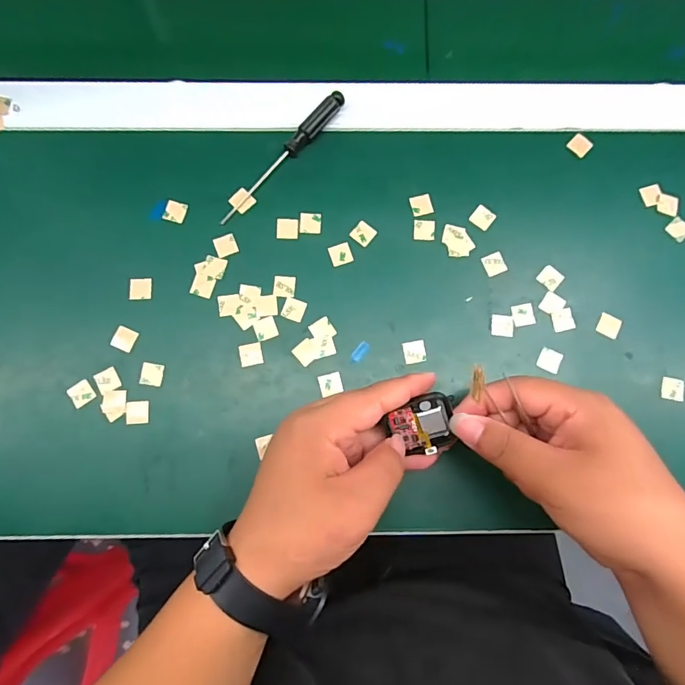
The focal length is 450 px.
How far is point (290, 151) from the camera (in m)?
0.334
